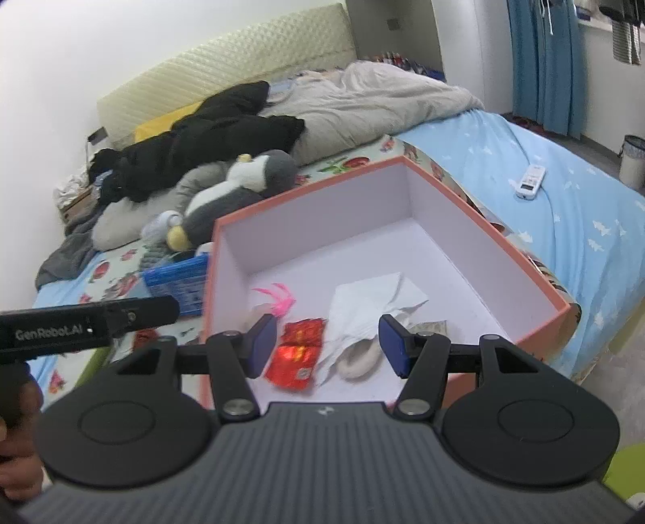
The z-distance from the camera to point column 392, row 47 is 1.80m.
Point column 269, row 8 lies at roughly 1.49m from the camera.
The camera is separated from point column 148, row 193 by 0.77m.
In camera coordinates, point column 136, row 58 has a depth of 1.41m.
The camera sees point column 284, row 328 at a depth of 0.37m.
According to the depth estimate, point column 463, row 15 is 1.36m from the camera.
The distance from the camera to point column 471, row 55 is 1.55m.
